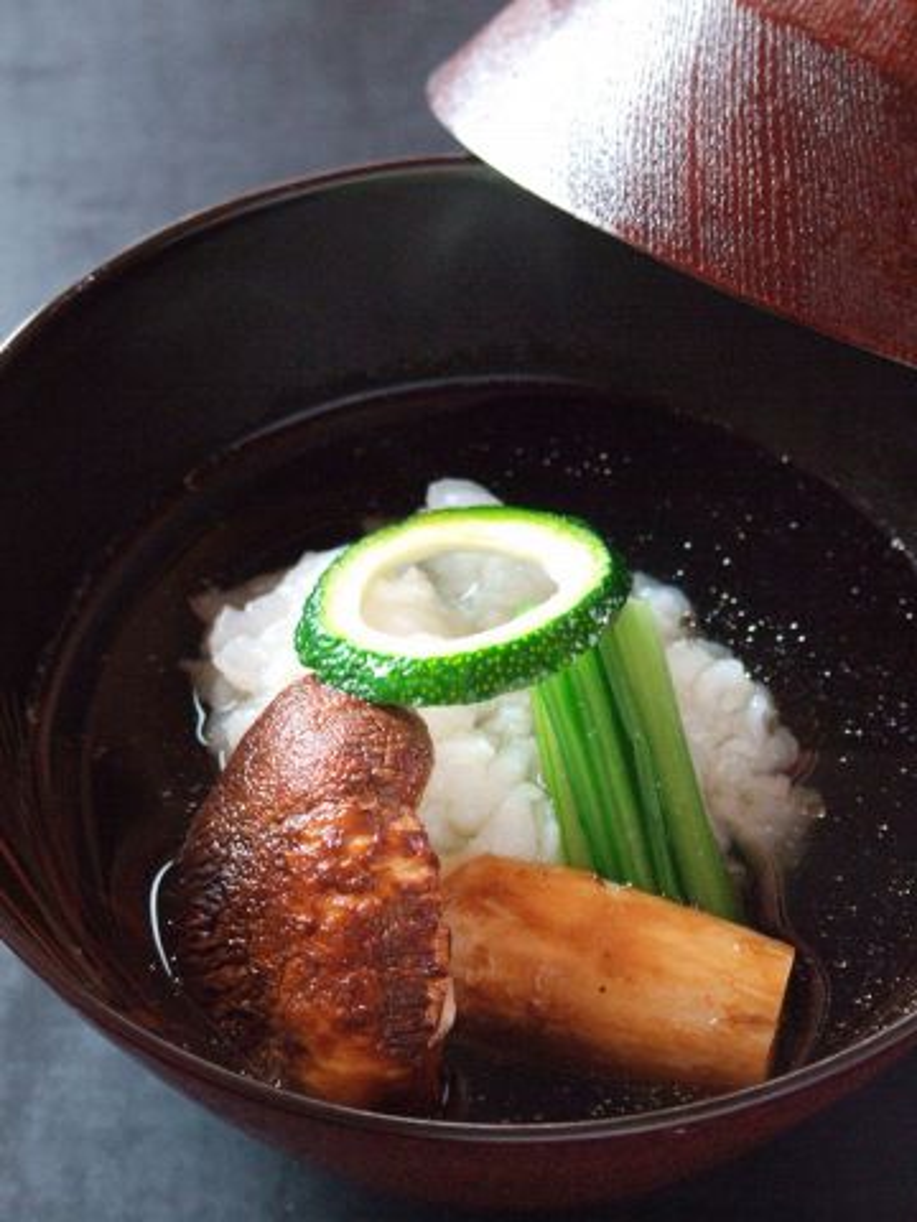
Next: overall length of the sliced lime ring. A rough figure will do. 36 mm.
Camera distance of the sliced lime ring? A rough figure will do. 304 mm.
